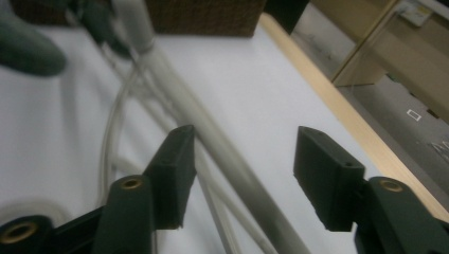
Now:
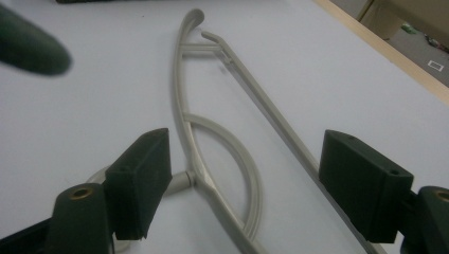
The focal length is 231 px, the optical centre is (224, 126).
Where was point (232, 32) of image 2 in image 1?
[188, 74]
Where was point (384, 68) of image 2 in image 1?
[329, 125]
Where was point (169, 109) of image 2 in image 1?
[97, 147]
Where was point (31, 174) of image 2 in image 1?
out of view
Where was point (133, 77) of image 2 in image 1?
[72, 111]
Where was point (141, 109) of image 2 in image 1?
[67, 145]
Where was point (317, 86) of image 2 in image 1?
[255, 137]
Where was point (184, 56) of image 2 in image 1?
[131, 94]
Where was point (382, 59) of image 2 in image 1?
[330, 116]
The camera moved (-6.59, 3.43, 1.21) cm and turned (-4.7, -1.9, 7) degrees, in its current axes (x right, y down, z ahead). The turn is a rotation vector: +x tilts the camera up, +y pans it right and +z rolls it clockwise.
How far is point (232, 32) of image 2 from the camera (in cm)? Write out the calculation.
In image 1: (188, 74)
Lens distortion: small
With the camera's turn undone = (188, 74) rotated by (4.7, 1.9, -7) degrees = (188, 58)
Parallax in x = 188 - 232 = -44 px
Pixels from centre = 188 - 224 = -36 px
Depth = (focal length * move right - pixels from centre * move ahead) / parallax = (231 * (-6.59) - (-36) * 1.21) / (-44) = (-1522.29 - (-43.56)) / (-44) = -1478.73 / (-44) = 33.6 cm
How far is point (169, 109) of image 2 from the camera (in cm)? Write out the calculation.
In image 1: (97, 147)
Lens distortion: small
With the camera's turn undone = (97, 147) rotated by (4.7, 1.9, -7) degrees = (110, 142)
Parallax in x = 110 - 169 = -59 px
Pixels from centre = 110 - 224 = -114 px
Depth = (focal length * move right - pixels from centre * move ahead) / parallax = (231 * (-6.59) - (-114) * 1.21) / (-59) = (-1522.29 - (-137.94)) / (-59) = -1384.35 / (-59) = 23.5 cm
